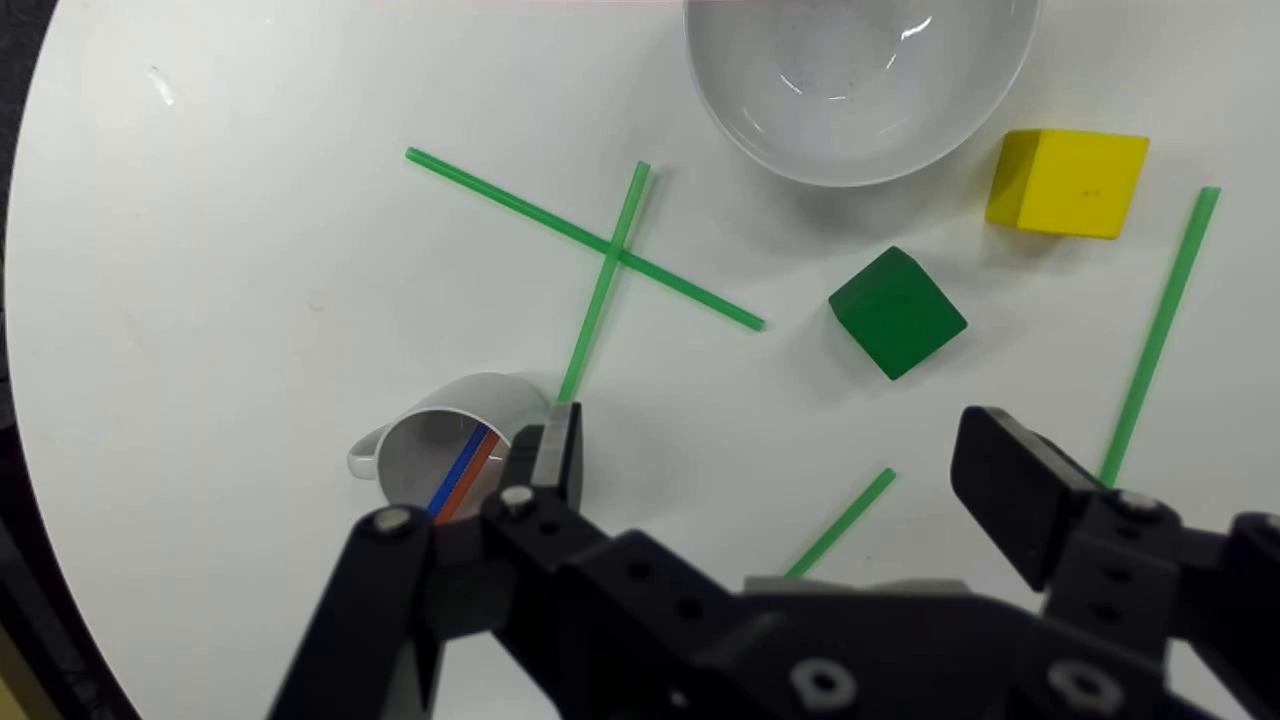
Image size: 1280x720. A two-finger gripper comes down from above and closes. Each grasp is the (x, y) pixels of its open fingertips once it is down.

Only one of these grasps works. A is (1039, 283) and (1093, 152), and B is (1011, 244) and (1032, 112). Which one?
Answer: B

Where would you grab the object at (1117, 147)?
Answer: [[1066, 247], [1093, 115]]

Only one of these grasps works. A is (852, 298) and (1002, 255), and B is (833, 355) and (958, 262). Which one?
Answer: B

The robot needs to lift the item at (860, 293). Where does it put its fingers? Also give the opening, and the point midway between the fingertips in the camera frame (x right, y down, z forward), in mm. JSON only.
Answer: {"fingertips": [[841, 346], [944, 266]], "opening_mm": 72, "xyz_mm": [152, -30, 398]}

